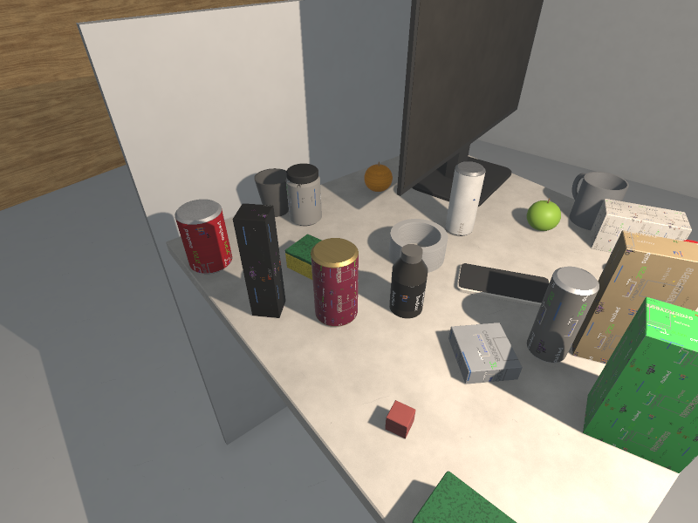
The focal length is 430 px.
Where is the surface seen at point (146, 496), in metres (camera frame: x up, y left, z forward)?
(-0.672, 0.580, 1.218)

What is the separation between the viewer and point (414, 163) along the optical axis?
0.760m

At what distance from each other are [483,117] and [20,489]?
63.64 inches

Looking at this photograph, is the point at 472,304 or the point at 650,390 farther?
the point at 472,304

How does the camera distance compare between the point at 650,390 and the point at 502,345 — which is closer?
the point at 650,390

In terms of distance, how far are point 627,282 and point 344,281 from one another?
0.344 metres

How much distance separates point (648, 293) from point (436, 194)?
496 millimetres

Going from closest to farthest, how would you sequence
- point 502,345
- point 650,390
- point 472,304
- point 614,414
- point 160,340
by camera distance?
point 650,390 < point 614,414 < point 502,345 < point 472,304 < point 160,340

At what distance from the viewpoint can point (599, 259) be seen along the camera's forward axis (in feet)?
2.511

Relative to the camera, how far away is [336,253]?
580mm

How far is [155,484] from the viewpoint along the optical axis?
124.5cm

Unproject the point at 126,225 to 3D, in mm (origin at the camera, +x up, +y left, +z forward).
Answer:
(197, 1205, 2312)

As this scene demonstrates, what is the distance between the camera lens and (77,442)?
4.415 ft

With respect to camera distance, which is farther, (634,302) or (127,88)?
(127,88)

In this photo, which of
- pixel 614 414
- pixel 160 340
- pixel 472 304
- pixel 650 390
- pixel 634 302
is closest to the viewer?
pixel 650 390

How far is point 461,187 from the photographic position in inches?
29.86

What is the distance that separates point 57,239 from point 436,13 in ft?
7.530

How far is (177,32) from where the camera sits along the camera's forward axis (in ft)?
2.267

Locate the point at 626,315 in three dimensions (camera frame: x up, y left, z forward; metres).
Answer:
(-0.068, -0.344, 0.529)

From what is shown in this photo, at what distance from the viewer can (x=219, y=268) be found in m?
0.733

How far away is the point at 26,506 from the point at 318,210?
1.212 meters

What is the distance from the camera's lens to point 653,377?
41.8 centimetres

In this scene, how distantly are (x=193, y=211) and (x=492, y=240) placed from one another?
541 mm
